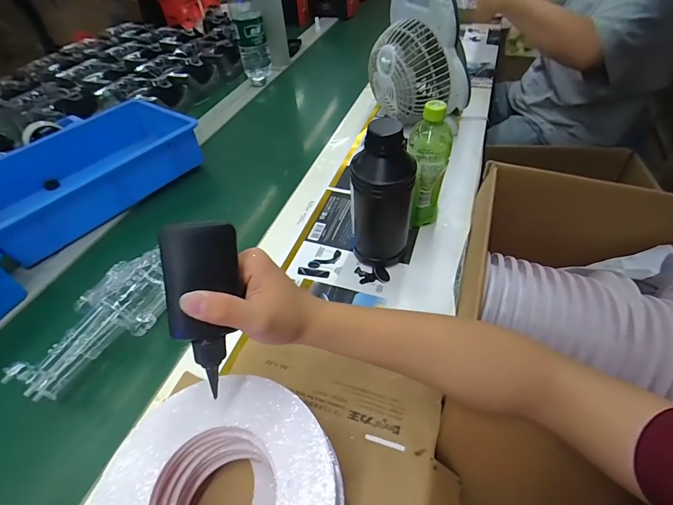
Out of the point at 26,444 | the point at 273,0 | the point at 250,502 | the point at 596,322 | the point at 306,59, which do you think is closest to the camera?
the point at 250,502

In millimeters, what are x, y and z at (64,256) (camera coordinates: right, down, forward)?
(-484, 8, 617)

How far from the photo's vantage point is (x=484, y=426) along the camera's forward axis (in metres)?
0.386

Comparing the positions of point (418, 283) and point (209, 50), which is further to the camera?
point (209, 50)

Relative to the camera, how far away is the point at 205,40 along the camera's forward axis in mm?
1138

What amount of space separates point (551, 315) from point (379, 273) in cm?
25.3

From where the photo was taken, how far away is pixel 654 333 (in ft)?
1.491

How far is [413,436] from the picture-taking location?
38.6 centimetres

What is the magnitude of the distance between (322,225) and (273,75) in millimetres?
707

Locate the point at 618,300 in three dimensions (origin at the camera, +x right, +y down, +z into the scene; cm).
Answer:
(39.3, 6.6, 48.2)

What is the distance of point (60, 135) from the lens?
0.767m

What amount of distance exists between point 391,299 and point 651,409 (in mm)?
296

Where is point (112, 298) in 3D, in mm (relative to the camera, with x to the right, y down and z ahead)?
(-318, 65, 492)

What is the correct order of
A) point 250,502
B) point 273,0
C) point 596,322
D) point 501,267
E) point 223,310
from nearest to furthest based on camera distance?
point 223,310 → point 250,502 → point 596,322 → point 501,267 → point 273,0

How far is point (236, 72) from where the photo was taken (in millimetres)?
1125

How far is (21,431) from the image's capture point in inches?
16.68

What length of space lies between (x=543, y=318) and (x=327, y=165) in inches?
19.77

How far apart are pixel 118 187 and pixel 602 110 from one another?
1100mm

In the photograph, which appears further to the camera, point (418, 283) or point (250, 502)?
point (418, 283)

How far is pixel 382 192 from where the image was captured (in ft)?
1.491

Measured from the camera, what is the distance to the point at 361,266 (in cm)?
56.0

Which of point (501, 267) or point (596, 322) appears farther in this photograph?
point (501, 267)

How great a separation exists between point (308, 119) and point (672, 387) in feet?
8.501
